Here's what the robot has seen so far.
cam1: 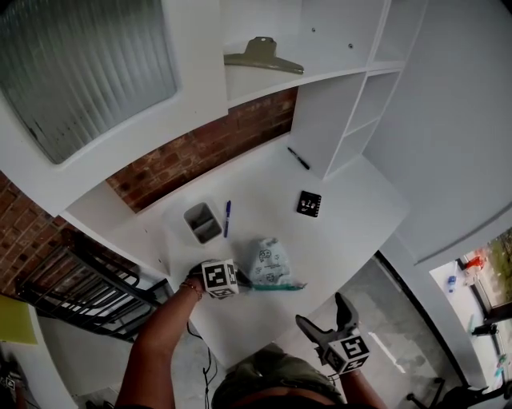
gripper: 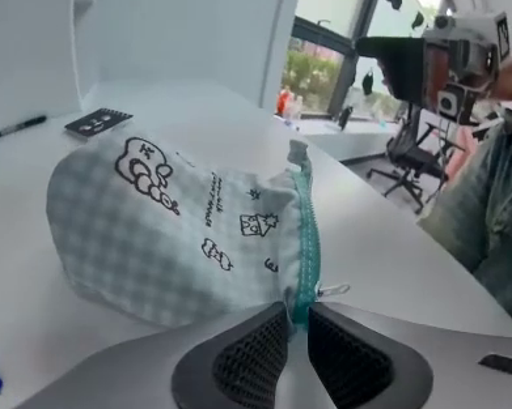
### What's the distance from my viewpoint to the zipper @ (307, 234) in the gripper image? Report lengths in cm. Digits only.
13.2

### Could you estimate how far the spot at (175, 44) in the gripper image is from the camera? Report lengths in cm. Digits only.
63.7

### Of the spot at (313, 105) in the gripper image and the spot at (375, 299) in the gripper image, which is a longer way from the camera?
spot at (313, 105) in the gripper image

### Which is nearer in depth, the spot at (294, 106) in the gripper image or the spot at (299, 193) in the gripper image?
spot at (299, 193) in the gripper image

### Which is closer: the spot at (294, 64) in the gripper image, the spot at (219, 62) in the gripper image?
spot at (219, 62) in the gripper image

